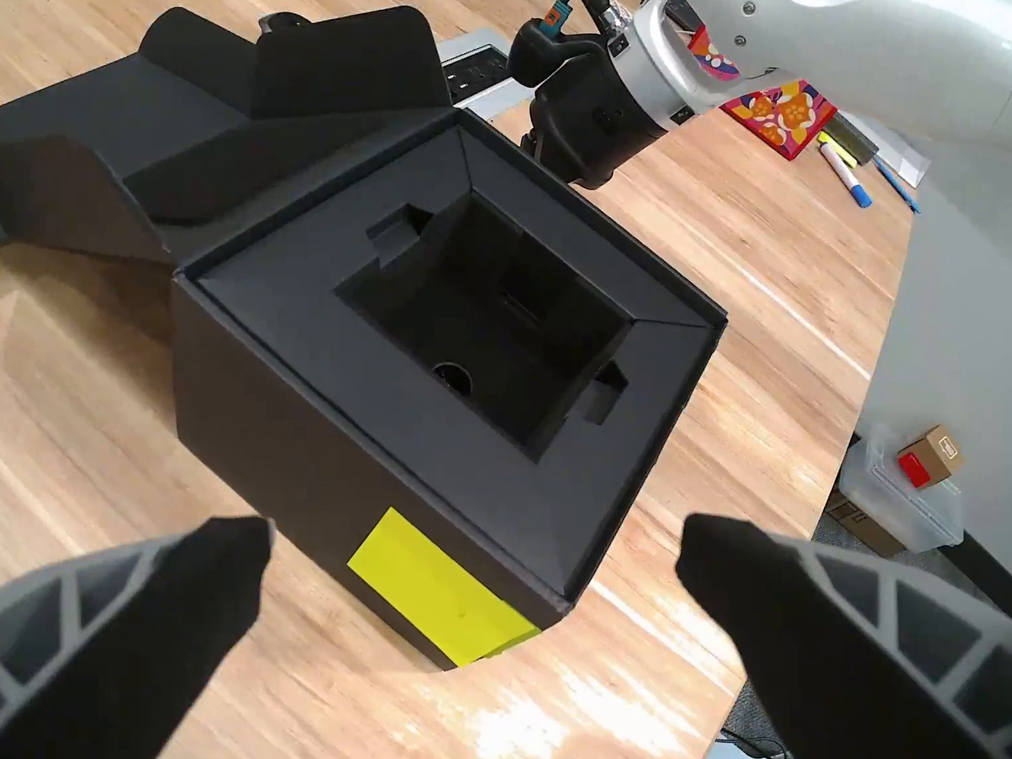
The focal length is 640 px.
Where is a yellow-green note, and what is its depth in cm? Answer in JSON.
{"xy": [439, 585], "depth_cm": 28.1}
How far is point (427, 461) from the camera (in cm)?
25.8
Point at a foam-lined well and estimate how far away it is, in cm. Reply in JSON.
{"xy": [484, 329], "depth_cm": 41.2}
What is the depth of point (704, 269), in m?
0.671
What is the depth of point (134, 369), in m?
0.384
